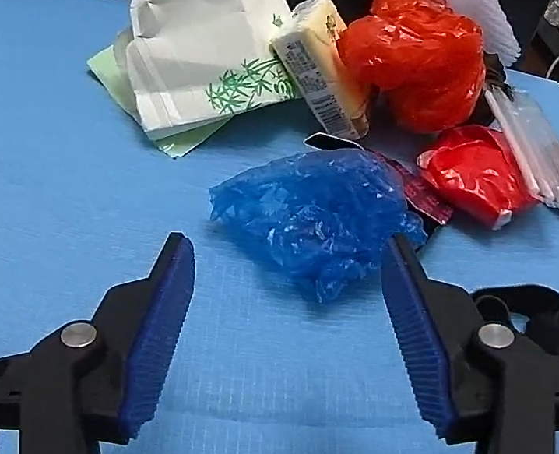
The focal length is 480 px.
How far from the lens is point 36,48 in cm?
27.7

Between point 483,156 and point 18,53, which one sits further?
point 18,53

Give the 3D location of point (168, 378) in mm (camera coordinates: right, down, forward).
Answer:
(-42, 59, 174)

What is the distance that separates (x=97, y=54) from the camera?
28.6 centimetres

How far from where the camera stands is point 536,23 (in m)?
0.342

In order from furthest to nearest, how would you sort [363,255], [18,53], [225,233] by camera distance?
[18,53] → [225,233] → [363,255]

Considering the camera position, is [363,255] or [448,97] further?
[448,97]

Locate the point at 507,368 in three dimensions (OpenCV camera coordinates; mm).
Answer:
(37, 25, 71)

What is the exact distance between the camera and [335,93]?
0.823ft

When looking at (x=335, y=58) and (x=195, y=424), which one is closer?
(x=195, y=424)

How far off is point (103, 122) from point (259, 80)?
3.59 inches

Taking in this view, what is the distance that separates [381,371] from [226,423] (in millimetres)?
66

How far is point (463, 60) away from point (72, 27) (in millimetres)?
266

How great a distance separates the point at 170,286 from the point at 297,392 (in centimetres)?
9.9

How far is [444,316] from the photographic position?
0.285 feet

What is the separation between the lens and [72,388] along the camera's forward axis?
0.226ft

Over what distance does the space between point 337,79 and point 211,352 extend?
0.504 ft

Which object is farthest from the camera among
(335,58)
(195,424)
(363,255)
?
(335,58)

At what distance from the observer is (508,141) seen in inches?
9.91

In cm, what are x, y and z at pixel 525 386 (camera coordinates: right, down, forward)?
(3.8, 2.8, 6.7)

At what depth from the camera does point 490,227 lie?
0.775 ft

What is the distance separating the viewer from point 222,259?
0.212 m

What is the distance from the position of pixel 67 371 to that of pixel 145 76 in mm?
199
